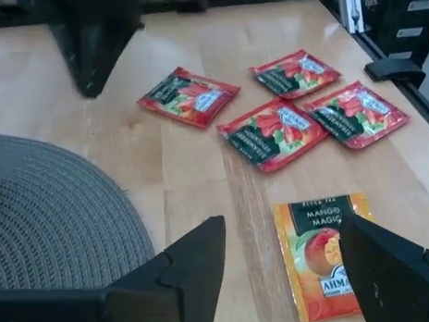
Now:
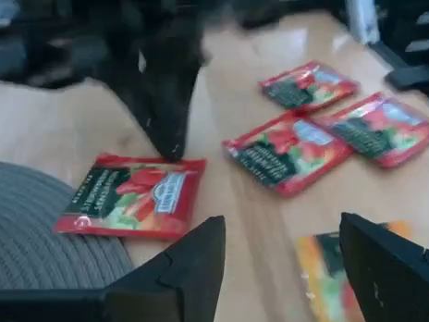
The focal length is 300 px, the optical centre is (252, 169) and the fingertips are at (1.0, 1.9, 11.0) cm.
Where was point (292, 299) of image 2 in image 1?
[268, 252]
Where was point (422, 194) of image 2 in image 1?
[381, 172]
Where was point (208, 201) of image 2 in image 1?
[203, 175]
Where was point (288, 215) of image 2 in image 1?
[269, 187]
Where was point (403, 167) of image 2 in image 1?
[369, 148]
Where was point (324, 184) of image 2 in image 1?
[301, 162]
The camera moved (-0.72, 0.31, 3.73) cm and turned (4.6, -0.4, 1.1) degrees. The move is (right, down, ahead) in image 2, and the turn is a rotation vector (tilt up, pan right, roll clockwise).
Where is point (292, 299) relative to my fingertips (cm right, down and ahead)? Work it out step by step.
In image 1: (268, 252)
Lens distortion: small
With the camera's turn undone = (268, 252) rotated by (-4.6, 0.4, -1.1) degrees = (272, 278)
Disparity in y = 278 - 299 = -21 px
Pixels from centre = 278 - 169 = 109 px
Depth = (focal length · move down - pixels from centre · move ahead) / disparity = (300 · 0.31 - 109 · 3.73) / (-21) = (93 - 406.57) / (-21) = -313.57 / (-21) = 14.9 cm
Right of the camera = (x - centre x) · depth / focal length = (292 - 252) · 14.9 / 300 = 2.0 cm
Down from the camera = (y - centre y) · depth / focal length = (299 - 169) · 14.9 / 300 = 6.5 cm
Offset = (right, down, depth) - fingertips = (2.0, 6.5, 14.9) - (1.0, 1.9, 11.0) = (1.0, 4.6, 3.9) cm
Would closing now pinch that exact spot? no
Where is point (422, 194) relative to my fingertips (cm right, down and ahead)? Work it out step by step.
In image 1: (381, 172)
Lens distortion: small
With the camera's turn undone = (381, 172) rotated by (-4.6, 0.4, -1.1) degrees = (384, 194)
Disparity in x = 384 - 422 = -38 px
Pixels from centre = 384 - 252 = 132 px
Depth = (focal length · move right - pixels from centre · move ahead) / disparity = (300 · (-0.72) - 132 · 3.73) / (-38) = (-216 - 492.36) / (-38) = -708.36 / (-38) = 18.6 cm
Right of the camera = (x - centre x) · depth / focal length = (422 - 252) · 18.6 / 300 = 10.5 cm
Down from the camera = (y - centre y) · depth / focal length = (194 - 169) · 18.6 / 300 = 1.6 cm
Offset = (right, down, depth) - fingertips = (10.5, 1.6, 18.6) - (1.0, 1.9, 11.0) = (9.5, -0.3, 7.6) cm
Would closing now pinch that exact spot? no
